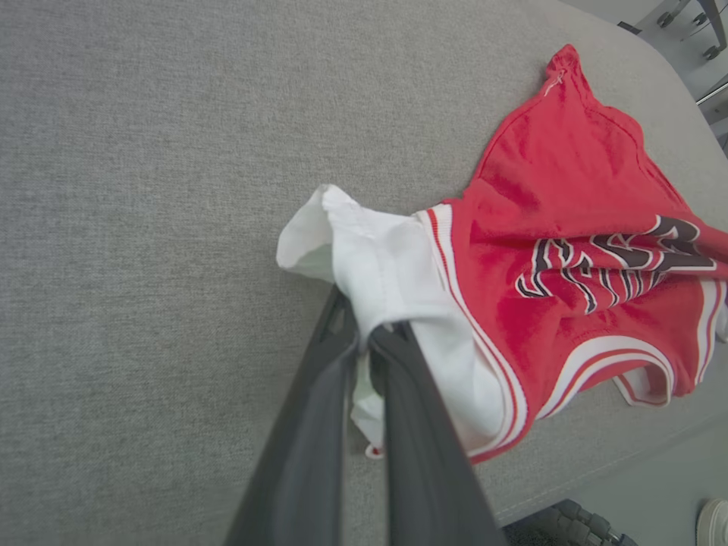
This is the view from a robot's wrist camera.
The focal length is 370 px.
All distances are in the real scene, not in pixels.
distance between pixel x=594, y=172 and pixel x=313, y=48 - 241 millimetres.
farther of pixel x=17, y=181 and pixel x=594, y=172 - Pixel x=594, y=172.
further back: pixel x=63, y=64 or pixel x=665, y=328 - Pixel x=665, y=328.
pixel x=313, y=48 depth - 226 millimetres.
